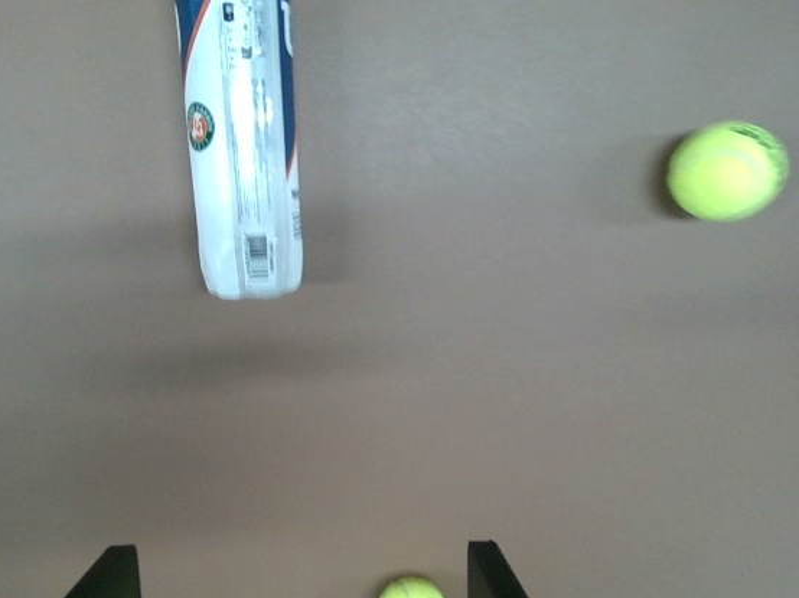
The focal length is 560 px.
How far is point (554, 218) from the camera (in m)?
0.437
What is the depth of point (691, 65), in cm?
40.2
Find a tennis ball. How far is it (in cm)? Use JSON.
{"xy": [730, 169], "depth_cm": 37.1}
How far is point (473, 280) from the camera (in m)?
0.453
